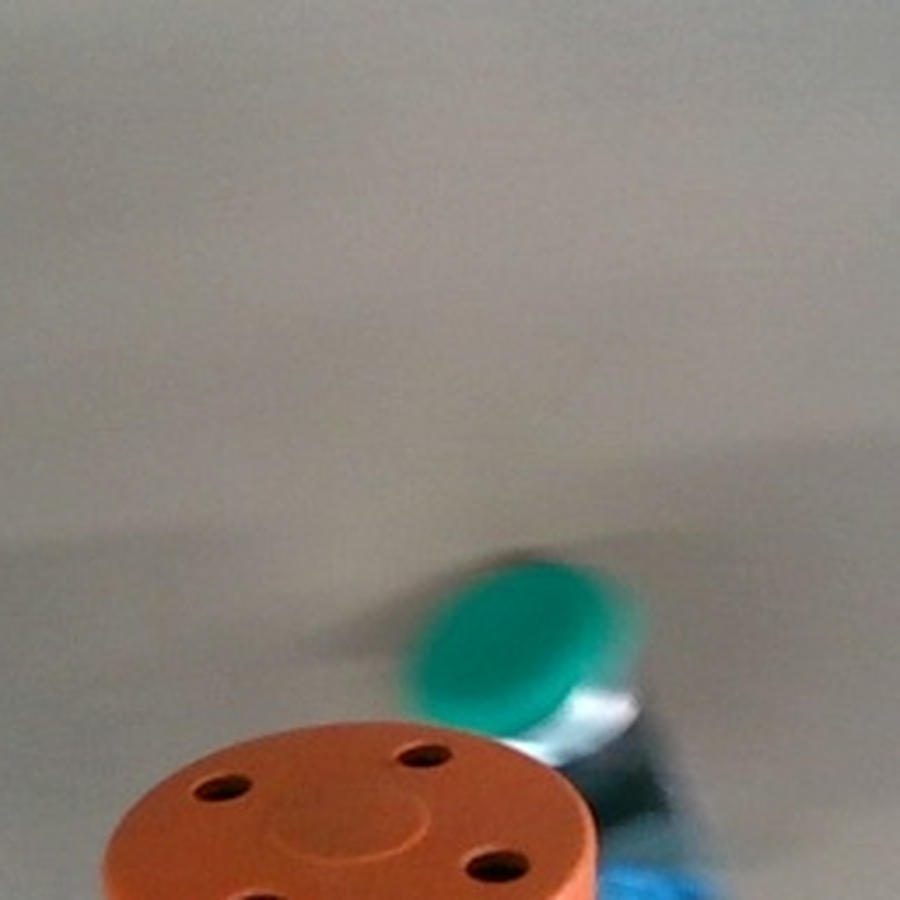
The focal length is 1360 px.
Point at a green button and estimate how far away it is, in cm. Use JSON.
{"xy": [534, 635], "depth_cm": 22.6}
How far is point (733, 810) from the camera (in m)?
0.276
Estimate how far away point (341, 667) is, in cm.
25.1
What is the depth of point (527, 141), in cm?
21.1
